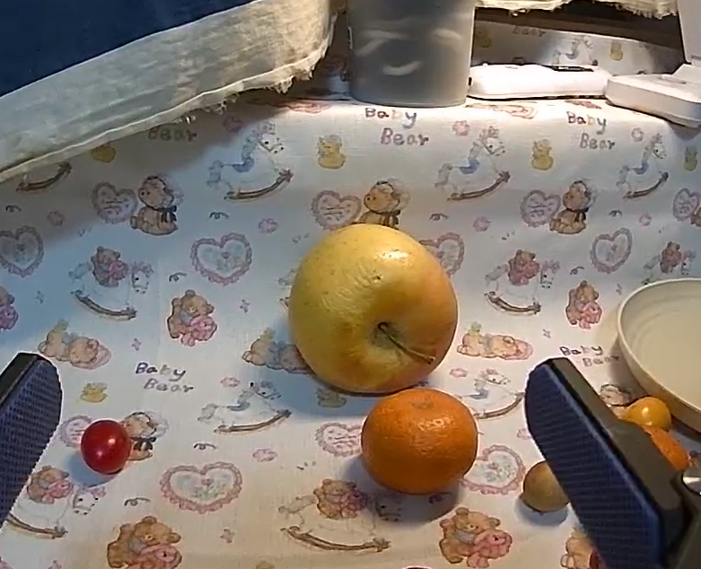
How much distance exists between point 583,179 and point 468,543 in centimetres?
23.7

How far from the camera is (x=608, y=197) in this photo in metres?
0.34

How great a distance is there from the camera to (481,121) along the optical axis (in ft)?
1.02

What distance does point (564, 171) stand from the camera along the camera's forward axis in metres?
0.33

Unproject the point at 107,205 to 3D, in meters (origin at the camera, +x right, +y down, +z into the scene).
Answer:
(-0.144, -0.044, 0.302)

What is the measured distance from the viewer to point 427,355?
0.27 m

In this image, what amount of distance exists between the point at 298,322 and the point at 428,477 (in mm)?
105

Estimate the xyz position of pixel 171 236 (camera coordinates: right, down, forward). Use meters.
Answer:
(-0.106, -0.027, 0.315)

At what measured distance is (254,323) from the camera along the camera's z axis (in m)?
0.34

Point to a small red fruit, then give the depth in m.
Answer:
(104,445), 0.224 m

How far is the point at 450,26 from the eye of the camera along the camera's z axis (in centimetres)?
30.0

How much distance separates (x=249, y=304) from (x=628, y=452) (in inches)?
11.02

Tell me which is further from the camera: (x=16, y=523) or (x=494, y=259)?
(x=494, y=259)

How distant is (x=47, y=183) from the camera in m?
0.29

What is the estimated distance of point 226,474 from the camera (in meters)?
0.24

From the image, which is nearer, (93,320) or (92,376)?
(92,376)

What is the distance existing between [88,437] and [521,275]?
276mm

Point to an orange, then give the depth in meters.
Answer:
[421,442], 0.218 meters

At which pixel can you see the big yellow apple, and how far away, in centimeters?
[372,309], 26.8 centimeters

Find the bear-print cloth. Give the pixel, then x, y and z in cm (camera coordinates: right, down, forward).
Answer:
(202, 230), at (-8.7, -3.1, 31.7)

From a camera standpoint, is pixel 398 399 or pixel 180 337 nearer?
pixel 398 399
